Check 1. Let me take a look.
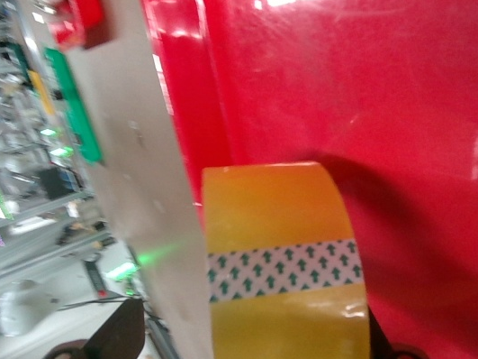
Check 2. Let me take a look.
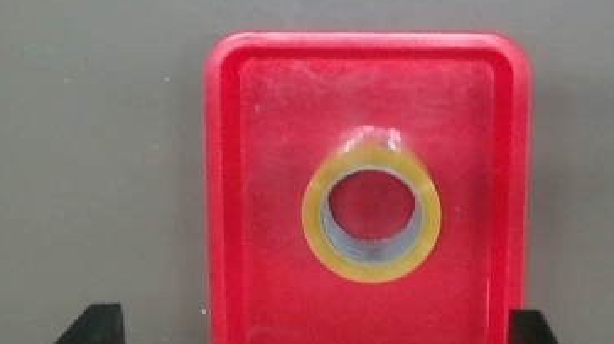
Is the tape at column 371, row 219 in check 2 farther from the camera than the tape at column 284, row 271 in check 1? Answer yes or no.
Yes

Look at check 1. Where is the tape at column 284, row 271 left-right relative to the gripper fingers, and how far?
Right: 1.4 cm

